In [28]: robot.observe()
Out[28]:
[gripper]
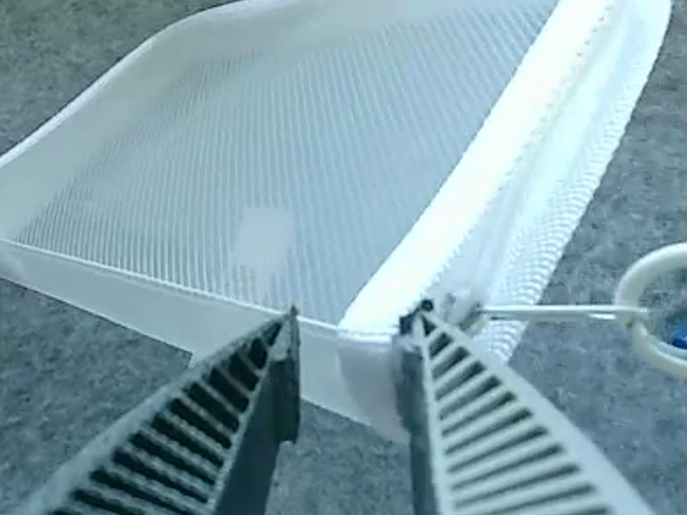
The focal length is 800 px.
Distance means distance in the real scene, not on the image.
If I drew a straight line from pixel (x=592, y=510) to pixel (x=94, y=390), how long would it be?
8 inches.

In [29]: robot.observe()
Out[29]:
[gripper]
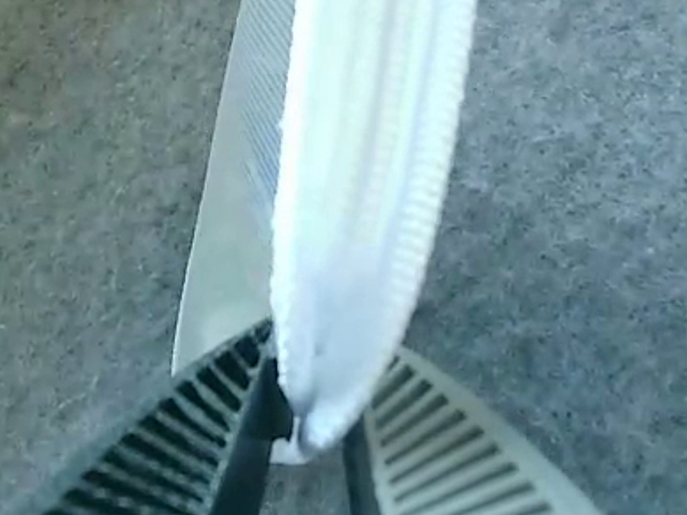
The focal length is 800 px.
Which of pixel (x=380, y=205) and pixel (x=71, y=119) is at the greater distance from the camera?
Pixel (x=71, y=119).

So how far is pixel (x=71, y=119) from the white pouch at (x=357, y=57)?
11 inches.

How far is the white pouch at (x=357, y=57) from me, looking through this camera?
4 inches.

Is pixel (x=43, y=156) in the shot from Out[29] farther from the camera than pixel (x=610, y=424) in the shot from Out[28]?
Yes.

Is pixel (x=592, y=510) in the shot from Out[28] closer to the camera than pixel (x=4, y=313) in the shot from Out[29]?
Yes.

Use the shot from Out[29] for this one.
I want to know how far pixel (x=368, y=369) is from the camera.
4 inches.

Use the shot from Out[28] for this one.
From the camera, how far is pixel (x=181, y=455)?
4 inches.

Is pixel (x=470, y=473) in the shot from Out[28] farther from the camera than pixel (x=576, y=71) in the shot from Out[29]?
No.

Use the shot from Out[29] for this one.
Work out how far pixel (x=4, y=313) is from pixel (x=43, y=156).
3 inches.

